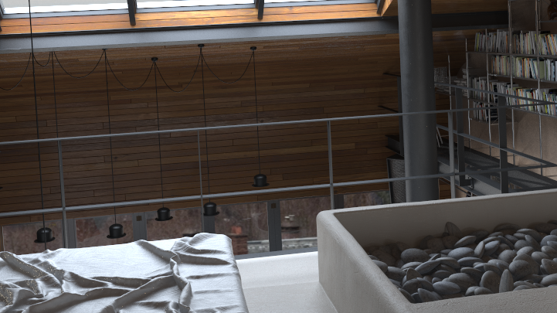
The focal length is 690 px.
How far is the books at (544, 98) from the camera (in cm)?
687.2
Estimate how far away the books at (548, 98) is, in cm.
682.5
